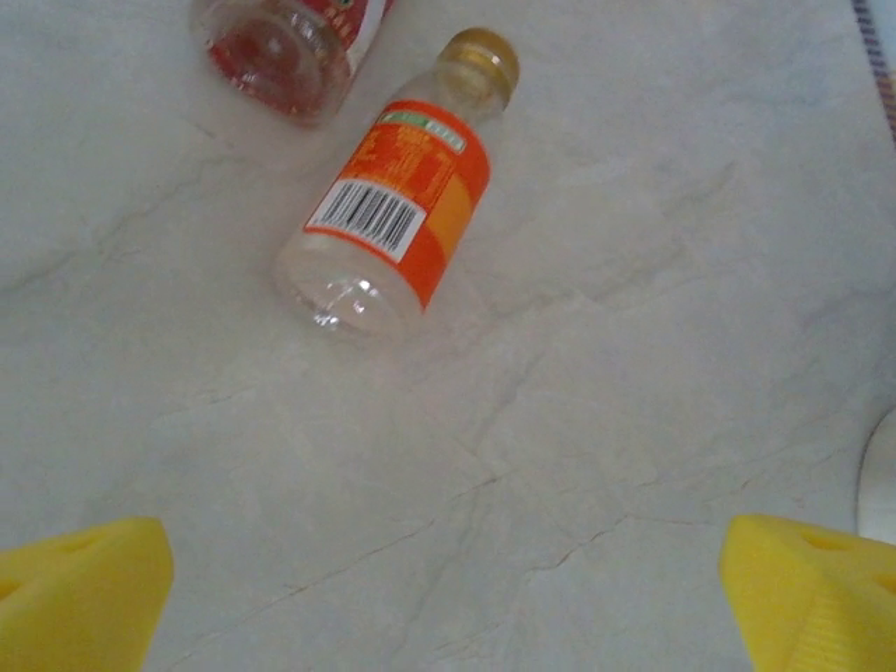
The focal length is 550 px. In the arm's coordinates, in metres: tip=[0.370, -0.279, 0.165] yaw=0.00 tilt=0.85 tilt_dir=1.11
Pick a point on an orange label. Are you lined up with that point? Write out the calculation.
Orange label: at (399, 210)
Going straight down, the gripper lands at: (280, 518)
Offset right in the image: about 0.022 m
Offset up in the image: about 0.106 m
Image right, in the arm's axes = (cos(yaw), sin(yaw)) = (cos(0.00), sin(0.00)) = (1.000, 0.000)
Image up, in the arm's axes = (-sin(yaw), cos(yaw)) = (0.000, 1.000)
Move = offset right * image right + offset up * image up = 0.022 * (1.000, 0.000) + 0.106 * (0.000, 1.000) = (0.022, 0.106) m
Target = tip + move = (0.370, -0.279) + (0.022, 0.106) = (0.392, -0.173) m
Length of the move = sqrt(0.022^2 + 0.106^2) = 0.108 m
Lined up (within 0.02 m)? 0.108 >= 0.02, so no
